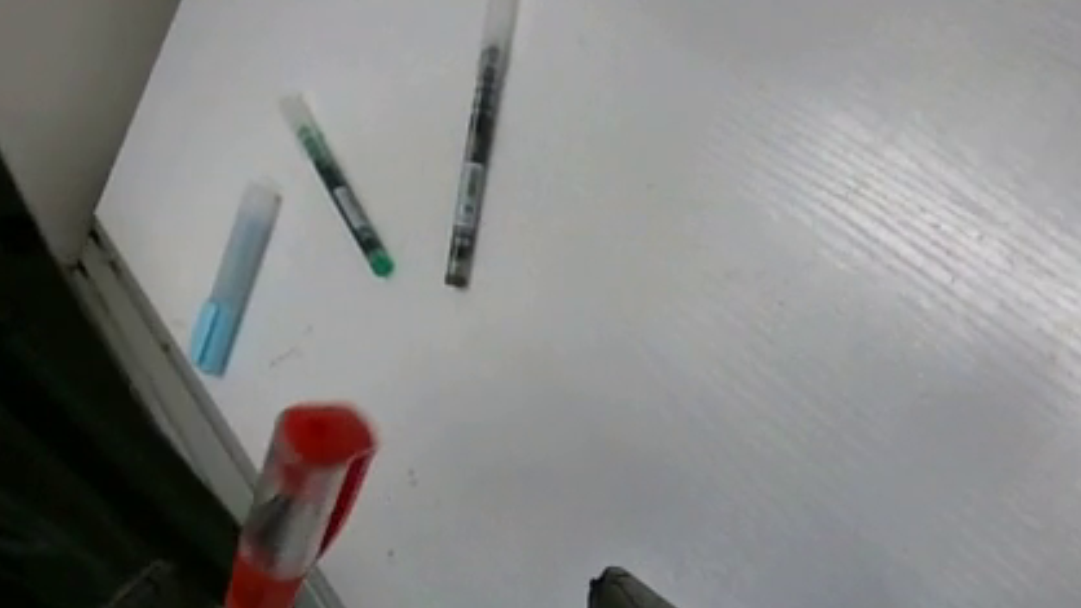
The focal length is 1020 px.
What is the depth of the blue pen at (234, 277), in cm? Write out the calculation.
Real size ~ 11.8 cm
Endpoints: (203, 370), (266, 184)
Size in pixels = sqrt((266 - 203)**2 + (370 - 184)**2) = 196 px
Depth = focal length * real size / size in pixels = 1020 * 11.8 / 196 = 61.4 cm
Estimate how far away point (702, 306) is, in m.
0.39
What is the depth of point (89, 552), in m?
0.17
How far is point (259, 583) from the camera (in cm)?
14.6
